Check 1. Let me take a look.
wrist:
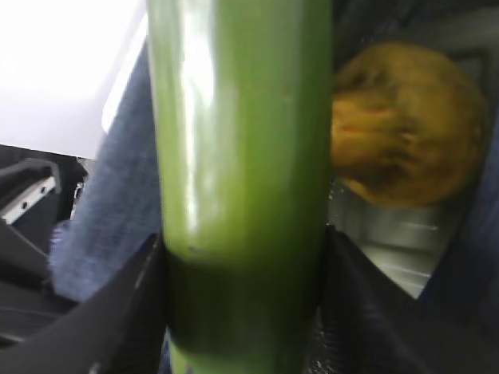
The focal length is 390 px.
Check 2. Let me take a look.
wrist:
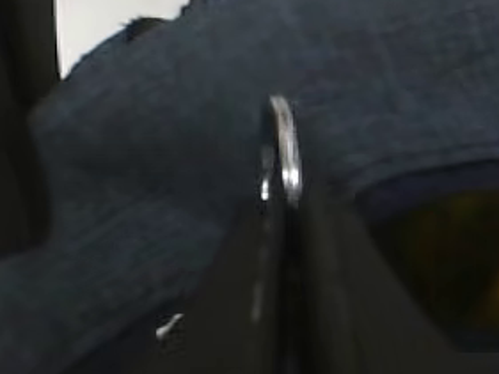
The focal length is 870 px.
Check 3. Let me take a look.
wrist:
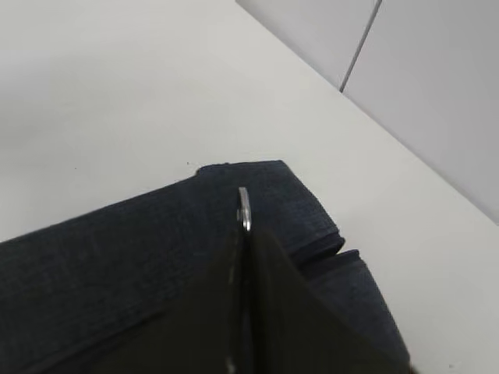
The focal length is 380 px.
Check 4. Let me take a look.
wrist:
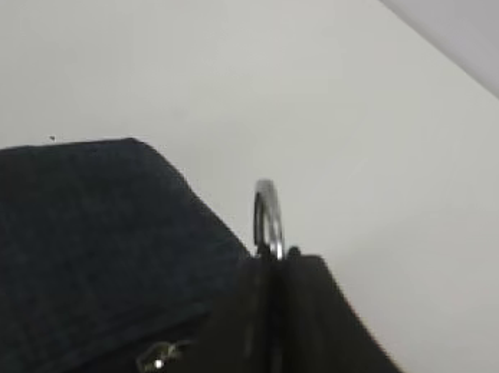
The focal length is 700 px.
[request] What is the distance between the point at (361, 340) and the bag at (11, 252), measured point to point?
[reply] 2.8 in
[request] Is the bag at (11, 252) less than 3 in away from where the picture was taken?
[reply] no
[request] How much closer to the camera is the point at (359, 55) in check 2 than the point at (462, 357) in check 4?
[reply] 7.2 in
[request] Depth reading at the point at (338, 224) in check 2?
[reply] 4.2 in
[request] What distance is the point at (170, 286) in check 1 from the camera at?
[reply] 4.1 in
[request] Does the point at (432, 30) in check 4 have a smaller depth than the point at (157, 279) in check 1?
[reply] no
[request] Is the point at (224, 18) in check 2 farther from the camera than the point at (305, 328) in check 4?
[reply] yes
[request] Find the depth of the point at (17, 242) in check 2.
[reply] 6.3 in
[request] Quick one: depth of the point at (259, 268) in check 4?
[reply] 4.3 in
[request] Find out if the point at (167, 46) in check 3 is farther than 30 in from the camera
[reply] no
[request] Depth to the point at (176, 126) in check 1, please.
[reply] 3.4 in
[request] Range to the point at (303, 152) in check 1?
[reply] 3.4 in
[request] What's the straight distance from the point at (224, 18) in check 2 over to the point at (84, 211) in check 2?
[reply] 1.7 in
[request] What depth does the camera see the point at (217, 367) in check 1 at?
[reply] 4.0 in
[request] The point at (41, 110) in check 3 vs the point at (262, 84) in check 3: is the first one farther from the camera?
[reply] no
